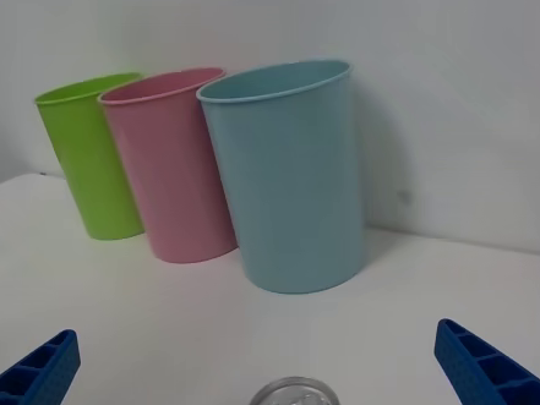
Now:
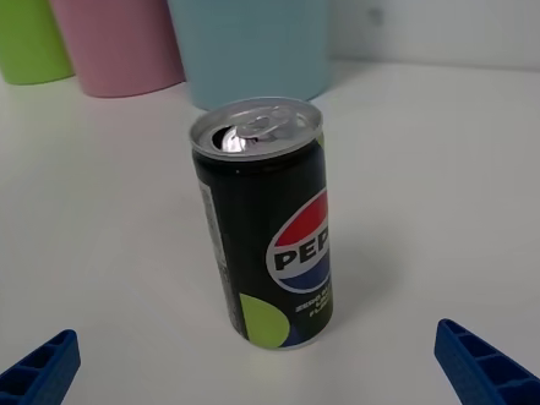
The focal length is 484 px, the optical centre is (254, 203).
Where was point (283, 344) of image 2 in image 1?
out of view
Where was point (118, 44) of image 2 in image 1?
[184, 223]
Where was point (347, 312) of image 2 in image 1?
out of view
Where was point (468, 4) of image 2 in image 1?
[485, 196]
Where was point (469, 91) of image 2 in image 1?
[489, 278]
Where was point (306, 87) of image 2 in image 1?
[344, 271]
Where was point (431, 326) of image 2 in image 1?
out of view
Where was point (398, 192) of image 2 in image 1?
[418, 402]
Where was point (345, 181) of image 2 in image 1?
[374, 385]
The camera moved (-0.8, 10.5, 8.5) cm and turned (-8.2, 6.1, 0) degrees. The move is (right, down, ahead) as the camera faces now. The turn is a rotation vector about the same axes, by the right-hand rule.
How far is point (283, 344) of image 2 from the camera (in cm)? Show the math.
Match in image 1: out of view, so can't triangulate
Depth by eye: about 21.8 cm
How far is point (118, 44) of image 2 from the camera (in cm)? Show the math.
Match in image 1: (184, 223)
Lens distortion: small
With the camera's turn undone = (184, 223) rotated by (8.2, -6.1, 0) degrees = (130, 153)
Parallax in y = 153 - 44 = 109 px
Pixels from centre = 153 - 203 = -50 px
Depth = (focal length * move down - pixels from centre * move ahead) / parallax = (484 * 10.5 - (-50) * 8.5) / 109 = (5082 - (-425)) / 109 = 5507 / 109 = 50.5 cm
